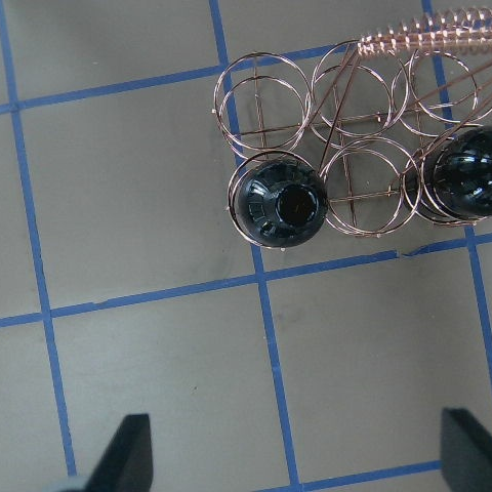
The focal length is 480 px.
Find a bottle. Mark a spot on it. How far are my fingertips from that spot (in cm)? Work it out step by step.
Where the fingertips would meet: at (292, 417), depth ≈ 16.0 cm
Bottle: at (281, 194), depth ≈ 27.7 cm
Ahead = object depth - fingertip depth = 27.7 - 16.0 = 11.7 cm
Right of the fingertips ≈ 0.2 cm
Down from the fingertips ≈ -8.8 cm
Straight-line distance = √(ahead² + right² + down²) = √(11.7² + 0.2² + (-8.8)²) = 14.6 cm
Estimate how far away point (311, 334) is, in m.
0.53
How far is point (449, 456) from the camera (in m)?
0.14
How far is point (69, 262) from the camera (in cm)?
53.6
